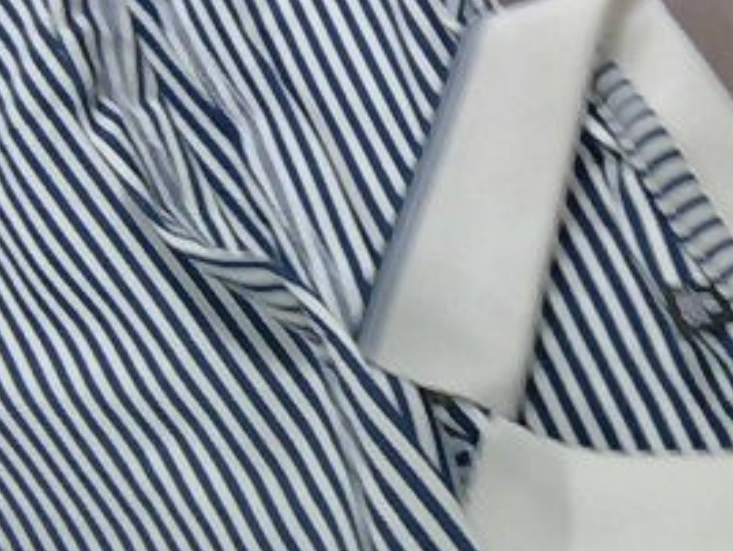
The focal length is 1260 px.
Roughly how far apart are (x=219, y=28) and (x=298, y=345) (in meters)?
0.099

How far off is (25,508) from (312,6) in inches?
6.24

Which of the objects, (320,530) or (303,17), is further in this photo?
(303,17)

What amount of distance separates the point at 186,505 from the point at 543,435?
0.099 meters

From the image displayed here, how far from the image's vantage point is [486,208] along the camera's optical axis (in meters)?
0.310

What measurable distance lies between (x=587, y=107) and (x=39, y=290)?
0.546ft

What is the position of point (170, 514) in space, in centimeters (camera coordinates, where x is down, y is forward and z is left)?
(6.2, 33.1, 5.0)

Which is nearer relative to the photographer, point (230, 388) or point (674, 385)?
point (674, 385)

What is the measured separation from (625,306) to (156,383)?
13.2cm

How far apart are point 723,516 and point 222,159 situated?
16.8cm

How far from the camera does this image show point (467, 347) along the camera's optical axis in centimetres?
30.1

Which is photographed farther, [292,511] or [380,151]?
[380,151]

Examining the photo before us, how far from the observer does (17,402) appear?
1.197 ft

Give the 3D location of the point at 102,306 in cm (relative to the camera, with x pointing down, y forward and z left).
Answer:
(0.9, 35.9, 7.2)

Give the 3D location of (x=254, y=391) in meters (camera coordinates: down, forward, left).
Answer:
(0.030, 0.330, 0.029)

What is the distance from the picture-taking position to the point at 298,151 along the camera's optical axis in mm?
342

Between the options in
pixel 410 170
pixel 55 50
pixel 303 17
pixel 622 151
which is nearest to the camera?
pixel 622 151

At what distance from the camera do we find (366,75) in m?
0.340

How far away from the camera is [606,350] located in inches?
11.32

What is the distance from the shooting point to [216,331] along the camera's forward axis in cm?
34.1

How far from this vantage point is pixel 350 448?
0.301 m

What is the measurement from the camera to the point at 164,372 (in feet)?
1.136

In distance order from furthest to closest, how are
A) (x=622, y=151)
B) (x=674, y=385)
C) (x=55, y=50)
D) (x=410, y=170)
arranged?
(x=55, y=50), (x=410, y=170), (x=622, y=151), (x=674, y=385)
